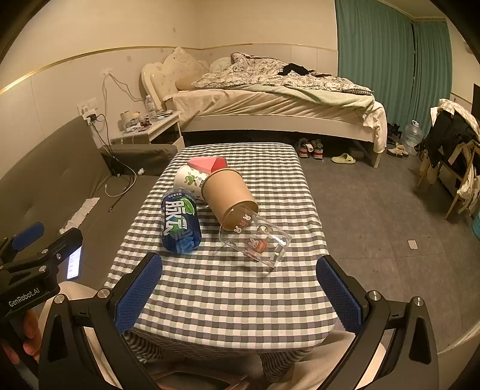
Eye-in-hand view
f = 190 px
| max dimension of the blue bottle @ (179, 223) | 117 mm |
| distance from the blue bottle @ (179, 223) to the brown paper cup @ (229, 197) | 89 mm |
